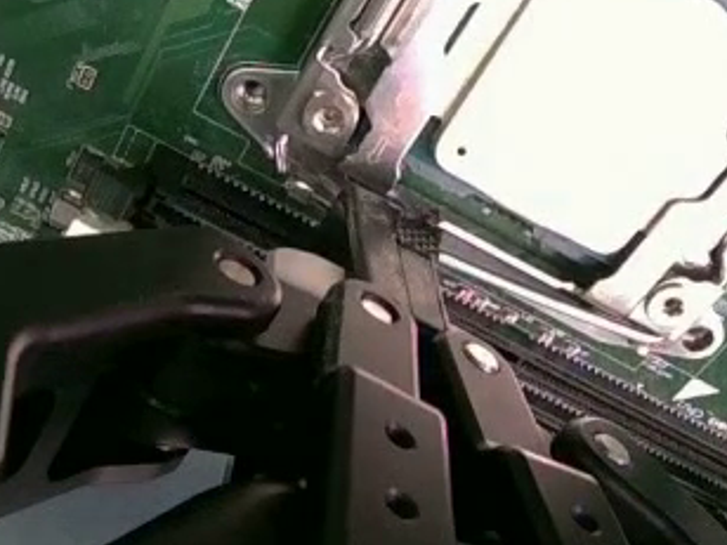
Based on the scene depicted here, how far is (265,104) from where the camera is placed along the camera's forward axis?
0.509ft

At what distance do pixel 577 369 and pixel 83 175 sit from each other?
0.098m

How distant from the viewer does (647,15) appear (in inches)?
5.54

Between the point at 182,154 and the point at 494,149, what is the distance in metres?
0.053

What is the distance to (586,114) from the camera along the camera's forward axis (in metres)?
0.148

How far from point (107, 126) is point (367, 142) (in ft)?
0.147

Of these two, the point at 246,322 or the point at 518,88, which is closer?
the point at 246,322

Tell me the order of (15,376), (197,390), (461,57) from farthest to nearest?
(461,57) > (197,390) > (15,376)

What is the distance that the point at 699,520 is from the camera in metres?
0.112

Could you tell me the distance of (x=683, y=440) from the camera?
187 mm

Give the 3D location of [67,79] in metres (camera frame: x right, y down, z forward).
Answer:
(-0.049, -0.032, 0.153)

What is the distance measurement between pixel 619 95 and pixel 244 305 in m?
0.073

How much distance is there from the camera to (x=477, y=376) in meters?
0.122

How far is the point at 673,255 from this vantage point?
162mm

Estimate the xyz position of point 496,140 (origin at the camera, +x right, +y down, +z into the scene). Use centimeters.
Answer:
(2.1, -2.1, 15.0)

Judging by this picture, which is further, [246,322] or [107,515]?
[107,515]

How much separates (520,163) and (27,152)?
84 millimetres

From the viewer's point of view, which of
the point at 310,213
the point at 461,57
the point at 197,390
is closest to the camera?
the point at 197,390

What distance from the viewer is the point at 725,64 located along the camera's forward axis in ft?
0.475

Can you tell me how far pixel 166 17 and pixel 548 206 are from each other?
6.9cm

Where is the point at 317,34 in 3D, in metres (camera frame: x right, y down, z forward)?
(-0.007, -0.038, 0.149)

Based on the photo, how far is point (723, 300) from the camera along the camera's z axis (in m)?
0.175

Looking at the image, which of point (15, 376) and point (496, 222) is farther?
point (496, 222)
